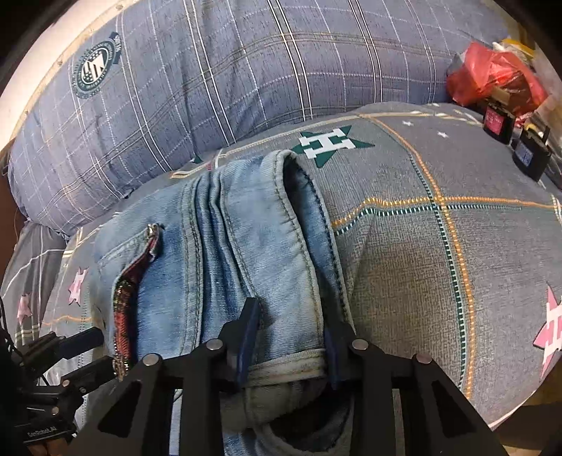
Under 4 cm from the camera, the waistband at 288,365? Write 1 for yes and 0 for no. 0
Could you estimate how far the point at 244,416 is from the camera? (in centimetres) approximately 7.3 cm
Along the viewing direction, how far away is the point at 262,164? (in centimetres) approximately 13.4 cm
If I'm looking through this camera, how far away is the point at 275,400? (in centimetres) approximately 7.8 cm
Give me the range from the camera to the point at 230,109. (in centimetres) approximately 33.3 cm
